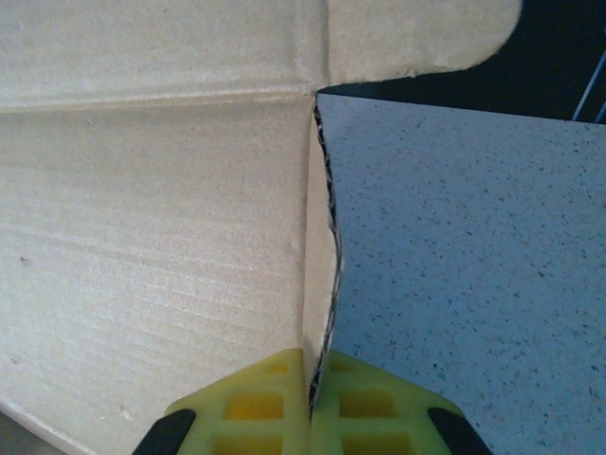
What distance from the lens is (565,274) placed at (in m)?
0.262

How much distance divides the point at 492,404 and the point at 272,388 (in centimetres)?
20.4

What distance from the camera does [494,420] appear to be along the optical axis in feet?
0.705

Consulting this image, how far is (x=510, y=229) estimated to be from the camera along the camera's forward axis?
29.1 centimetres

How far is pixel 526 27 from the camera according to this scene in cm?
31.1

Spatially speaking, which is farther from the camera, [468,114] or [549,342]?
[468,114]

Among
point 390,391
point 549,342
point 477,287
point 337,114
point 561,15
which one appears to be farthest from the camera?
point 337,114

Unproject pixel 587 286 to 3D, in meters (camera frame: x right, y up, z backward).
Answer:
(0.196, -0.038, -0.253)

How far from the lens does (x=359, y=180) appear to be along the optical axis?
13.74 inches

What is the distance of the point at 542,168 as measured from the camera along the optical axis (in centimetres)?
32.3

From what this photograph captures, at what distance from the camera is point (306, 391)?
0.227 ft

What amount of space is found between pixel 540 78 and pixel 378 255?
8.98 inches

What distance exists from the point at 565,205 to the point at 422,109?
0.563 ft

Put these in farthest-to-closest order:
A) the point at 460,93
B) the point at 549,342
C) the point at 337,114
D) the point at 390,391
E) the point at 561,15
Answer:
the point at 337,114, the point at 460,93, the point at 561,15, the point at 549,342, the point at 390,391

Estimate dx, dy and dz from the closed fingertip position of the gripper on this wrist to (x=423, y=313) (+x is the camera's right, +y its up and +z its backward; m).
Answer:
(0.083, -0.023, -0.168)

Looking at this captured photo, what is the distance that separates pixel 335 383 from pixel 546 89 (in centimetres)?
38.3

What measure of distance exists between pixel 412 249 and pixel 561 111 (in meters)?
0.213

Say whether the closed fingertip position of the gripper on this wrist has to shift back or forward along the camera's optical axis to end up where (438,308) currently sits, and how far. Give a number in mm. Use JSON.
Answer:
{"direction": "forward", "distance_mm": 168}

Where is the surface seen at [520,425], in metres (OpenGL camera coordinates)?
(0.124, -0.112, -0.211)

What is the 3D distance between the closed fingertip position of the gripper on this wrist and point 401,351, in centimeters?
17.3

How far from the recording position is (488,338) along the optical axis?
243mm

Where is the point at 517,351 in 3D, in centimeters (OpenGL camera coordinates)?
(13.7, -7.7, -23.6)

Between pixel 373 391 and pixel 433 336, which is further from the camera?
pixel 433 336

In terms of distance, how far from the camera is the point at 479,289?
26.5 centimetres

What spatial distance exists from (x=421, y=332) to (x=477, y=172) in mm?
165

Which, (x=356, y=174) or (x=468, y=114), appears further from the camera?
(x=468, y=114)

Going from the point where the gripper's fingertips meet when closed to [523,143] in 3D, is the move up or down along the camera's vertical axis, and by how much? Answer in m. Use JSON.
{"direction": "up", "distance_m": 0.117}
